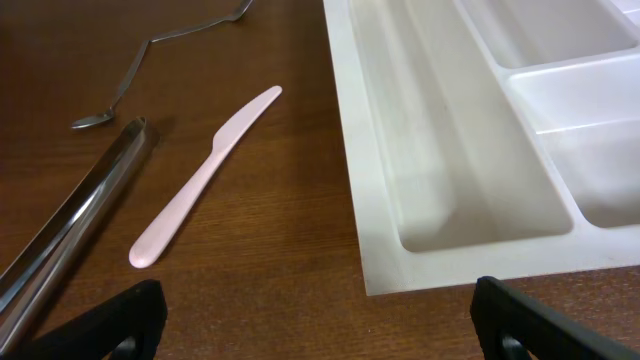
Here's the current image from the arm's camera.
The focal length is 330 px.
Operator: Looking down the gripper's axis, how far ahead of the tips is the pink knife @ (150, 245) (centimeters)?
Robot: 10.4
Operator: Relative to my fingertips, how far to the side is the pink knife @ (150, 245) (centimeters)? Count left as positive.
Robot: 11.4
